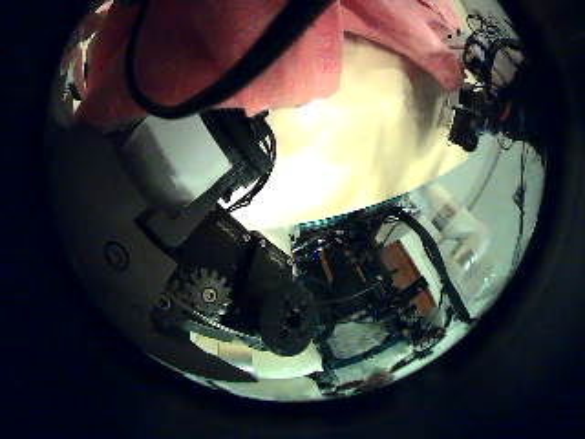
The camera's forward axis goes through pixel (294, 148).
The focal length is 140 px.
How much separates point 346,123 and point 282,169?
3.64 inches

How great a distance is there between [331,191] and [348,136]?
0.09 m

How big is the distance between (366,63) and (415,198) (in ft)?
1.32

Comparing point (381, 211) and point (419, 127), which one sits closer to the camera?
point (419, 127)

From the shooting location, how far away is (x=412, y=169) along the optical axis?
22.1 centimetres

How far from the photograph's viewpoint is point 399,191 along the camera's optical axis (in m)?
0.24

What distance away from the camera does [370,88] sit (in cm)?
13.8

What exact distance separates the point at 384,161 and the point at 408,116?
0.260 feet

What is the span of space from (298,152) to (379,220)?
414 mm

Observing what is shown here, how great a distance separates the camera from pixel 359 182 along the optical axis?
0.20m

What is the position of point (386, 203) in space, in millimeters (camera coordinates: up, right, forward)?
(-161, 265, 335)

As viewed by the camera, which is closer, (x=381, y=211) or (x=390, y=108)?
(x=390, y=108)

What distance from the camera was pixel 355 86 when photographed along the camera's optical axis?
13.4 centimetres

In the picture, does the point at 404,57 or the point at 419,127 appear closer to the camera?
the point at 404,57

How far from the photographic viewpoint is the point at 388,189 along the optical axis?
0.23 m

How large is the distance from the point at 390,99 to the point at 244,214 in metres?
0.26

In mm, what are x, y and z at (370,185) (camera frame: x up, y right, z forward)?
(-63, 127, 212)

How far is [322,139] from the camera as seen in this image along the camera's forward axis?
0.513 ft

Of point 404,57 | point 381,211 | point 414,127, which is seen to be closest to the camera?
point 404,57

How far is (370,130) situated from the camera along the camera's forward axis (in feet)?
0.53

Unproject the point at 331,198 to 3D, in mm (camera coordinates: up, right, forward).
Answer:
(-79, 58, 207)

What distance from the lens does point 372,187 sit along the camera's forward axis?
215 mm

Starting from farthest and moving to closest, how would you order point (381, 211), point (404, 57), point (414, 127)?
point (381, 211) > point (414, 127) > point (404, 57)
